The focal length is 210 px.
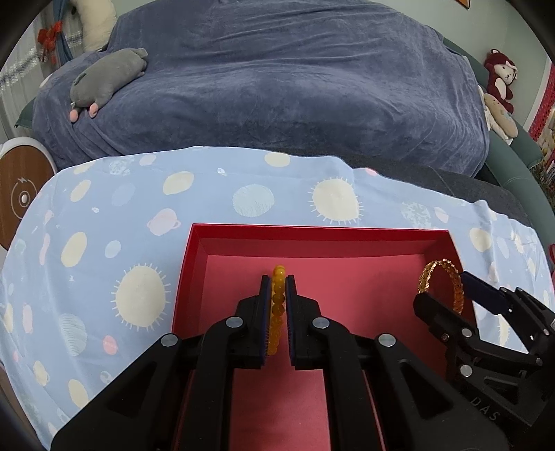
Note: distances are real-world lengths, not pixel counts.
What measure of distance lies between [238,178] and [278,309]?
0.593ft

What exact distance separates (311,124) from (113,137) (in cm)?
71.1

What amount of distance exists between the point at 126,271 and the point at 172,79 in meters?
0.798

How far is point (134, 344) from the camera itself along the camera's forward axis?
134 mm

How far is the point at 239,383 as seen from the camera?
0.421 feet

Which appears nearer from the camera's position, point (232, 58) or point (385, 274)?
point (385, 274)

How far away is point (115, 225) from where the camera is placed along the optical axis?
0.664 ft

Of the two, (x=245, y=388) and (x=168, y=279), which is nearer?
(x=245, y=388)

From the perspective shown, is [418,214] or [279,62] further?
[279,62]

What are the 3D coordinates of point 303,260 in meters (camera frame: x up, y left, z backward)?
(-0.032, -0.023, -0.192)

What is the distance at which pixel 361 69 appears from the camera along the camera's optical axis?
28.50 inches

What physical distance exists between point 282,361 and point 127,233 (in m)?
0.206

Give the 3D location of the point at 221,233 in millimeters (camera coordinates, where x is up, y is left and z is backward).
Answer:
(-7, 44, -161)

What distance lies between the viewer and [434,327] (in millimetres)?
87

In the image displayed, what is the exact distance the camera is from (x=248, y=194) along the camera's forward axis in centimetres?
23.9

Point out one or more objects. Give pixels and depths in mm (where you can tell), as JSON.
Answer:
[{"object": "bangle", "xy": [457, 290]}, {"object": "red tray", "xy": [312, 230], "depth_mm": 160}, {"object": "yellow bead bracelet", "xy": [278, 302]}, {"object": "grey plush", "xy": [108, 75]}, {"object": "blue-grey throw", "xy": [295, 87], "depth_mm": 579}]

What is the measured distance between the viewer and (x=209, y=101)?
56.0 cm

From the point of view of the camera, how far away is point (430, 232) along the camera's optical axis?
0.166 meters
